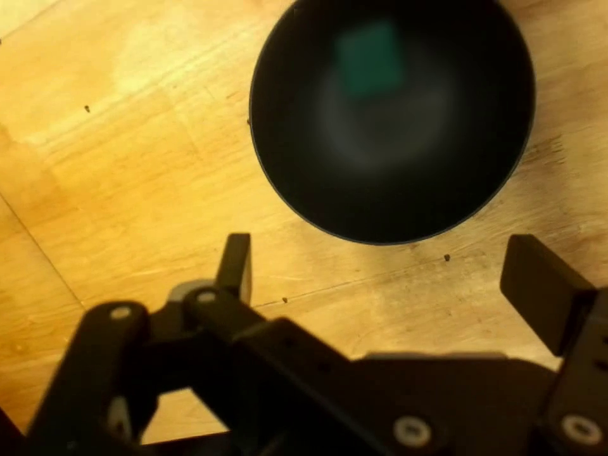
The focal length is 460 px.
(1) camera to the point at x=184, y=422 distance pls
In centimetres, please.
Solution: 53.5 centimetres.
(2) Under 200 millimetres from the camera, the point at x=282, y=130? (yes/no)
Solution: no
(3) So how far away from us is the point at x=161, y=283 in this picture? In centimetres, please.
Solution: Roughly 46.9 centimetres from the viewpoint.
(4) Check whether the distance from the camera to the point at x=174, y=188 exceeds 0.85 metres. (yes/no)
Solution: no
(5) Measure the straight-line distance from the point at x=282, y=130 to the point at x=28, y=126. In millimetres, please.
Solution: Close to 267 millimetres.
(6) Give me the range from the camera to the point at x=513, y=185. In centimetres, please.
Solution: Close to 35.9 centimetres.
